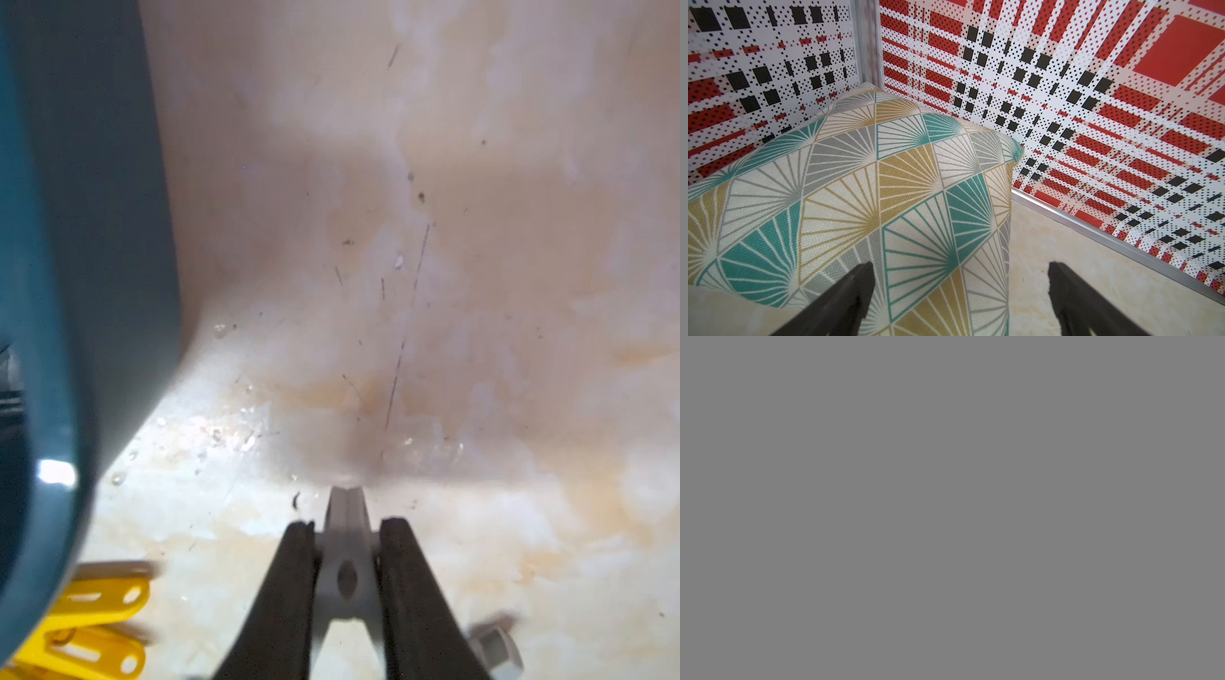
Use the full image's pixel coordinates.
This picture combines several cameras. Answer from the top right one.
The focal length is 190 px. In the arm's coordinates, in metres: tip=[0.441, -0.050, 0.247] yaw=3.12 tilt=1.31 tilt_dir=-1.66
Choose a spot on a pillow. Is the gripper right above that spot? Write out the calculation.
Pillow: at (862, 174)
Going straight down, the gripper lands at: (930, 318)
Error right in the image ≈ -0.090 m
Error up in the image ≈ 0.107 m
Image right, in the arm's axes = (cos(yaw), sin(yaw)) = (cos(3.12), sin(3.12)) = (-1.000, 0.022)
Image up, in the arm's axes = (-sin(yaw), cos(yaw)) = (-0.022, -1.000)
Move = error right · image right + error up · image up = -0.090 · (-1.000, 0.022) + 0.107 · (-0.022, -1.000) = (0.088, -0.109) m
New position = tip + move = (0.441, -0.050) + (0.088, -0.109) = (0.529, -0.159) m
Distance to move = √(0.088² + (-0.109)²) = 0.140 m
Lined up (within 0.02 m)? 0.140 ≥ 0.02, so no
